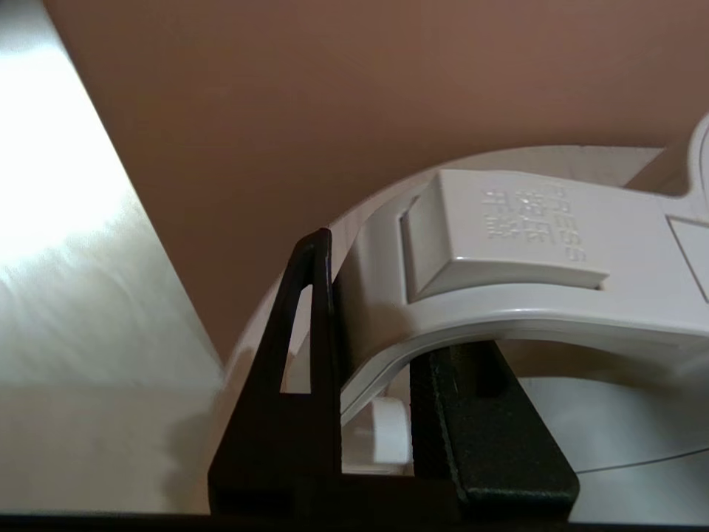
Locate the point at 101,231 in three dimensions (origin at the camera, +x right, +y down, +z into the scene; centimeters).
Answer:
(-74.5, -10.1, 136.6)

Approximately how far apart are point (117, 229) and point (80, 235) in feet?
0.347

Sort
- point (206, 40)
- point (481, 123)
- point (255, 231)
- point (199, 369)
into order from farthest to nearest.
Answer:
point (199, 369), point (255, 231), point (481, 123), point (206, 40)

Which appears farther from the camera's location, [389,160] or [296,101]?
[389,160]

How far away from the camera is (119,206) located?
142.2cm

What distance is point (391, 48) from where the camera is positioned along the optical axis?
0.413 meters

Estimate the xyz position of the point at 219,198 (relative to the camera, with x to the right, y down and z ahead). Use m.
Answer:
(-0.163, -0.081, 0.568)

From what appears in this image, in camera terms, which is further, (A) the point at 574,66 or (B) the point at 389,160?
(B) the point at 389,160

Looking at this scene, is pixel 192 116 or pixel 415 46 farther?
pixel 192 116

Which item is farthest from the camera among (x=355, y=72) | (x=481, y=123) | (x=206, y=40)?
(x=481, y=123)

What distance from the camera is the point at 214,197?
1.862 ft

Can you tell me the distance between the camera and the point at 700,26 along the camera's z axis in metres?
0.404

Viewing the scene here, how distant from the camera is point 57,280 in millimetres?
1272

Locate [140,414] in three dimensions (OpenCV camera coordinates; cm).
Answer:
(-50.0, 34.6, 108.3)

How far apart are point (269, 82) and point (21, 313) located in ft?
3.786

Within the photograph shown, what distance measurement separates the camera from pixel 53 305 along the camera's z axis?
1.229 m

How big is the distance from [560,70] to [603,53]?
0.110ft

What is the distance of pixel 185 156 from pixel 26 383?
3.116ft

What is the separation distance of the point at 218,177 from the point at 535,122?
0.339 m

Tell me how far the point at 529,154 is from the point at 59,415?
113.9cm

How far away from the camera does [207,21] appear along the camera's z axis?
38.5 cm

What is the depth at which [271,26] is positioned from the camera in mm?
392

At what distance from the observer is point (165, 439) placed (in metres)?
1.058
